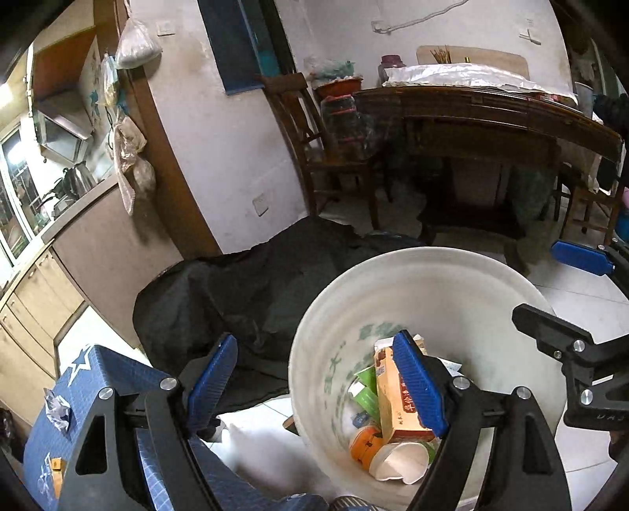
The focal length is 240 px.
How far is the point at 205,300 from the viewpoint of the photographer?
2.373 feet

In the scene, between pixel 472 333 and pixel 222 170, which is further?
pixel 222 170

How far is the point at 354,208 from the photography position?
59.51 inches

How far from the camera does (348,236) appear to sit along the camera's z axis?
1096 millimetres

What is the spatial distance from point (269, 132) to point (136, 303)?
40.63 inches

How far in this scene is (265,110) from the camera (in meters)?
1.040

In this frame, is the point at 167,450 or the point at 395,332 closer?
the point at 167,450

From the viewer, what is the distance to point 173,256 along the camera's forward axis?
106.0 cm

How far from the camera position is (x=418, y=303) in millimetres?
282

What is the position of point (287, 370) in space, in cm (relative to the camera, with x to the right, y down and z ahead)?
(-8.6, 33.6, 73.2)

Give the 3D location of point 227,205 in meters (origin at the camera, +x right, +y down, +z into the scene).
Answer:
(-0.371, -0.265, 0.971)

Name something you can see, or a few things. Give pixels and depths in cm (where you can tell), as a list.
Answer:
- crumpled scrap (59, 409)
- white plastic bucket (315, 354): 22.5 cm
- wooden table (491, 122): 34.3 cm
- white paper cup (401, 460)
- orange carton (393, 409): 19.1 cm
- blue star-patterned box (96, 386)

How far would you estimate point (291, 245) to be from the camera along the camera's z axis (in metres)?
1.054

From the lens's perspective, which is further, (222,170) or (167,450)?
(222,170)

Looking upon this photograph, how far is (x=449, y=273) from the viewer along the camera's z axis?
9.41 inches

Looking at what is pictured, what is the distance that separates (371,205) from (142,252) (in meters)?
1.159

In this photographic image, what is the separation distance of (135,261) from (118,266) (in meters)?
0.088

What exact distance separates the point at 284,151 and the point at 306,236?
1.758 ft
